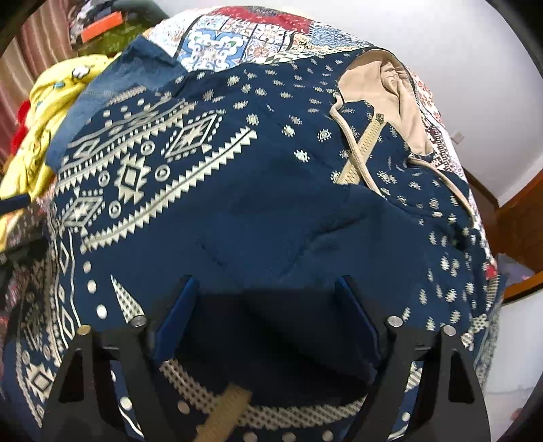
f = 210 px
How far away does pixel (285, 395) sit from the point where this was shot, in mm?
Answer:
86
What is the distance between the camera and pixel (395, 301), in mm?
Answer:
118
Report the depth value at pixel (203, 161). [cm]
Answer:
13.2
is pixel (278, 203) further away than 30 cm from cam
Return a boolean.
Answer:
false
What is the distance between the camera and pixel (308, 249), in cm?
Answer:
11.9
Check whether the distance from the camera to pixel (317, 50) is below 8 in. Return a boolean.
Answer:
false
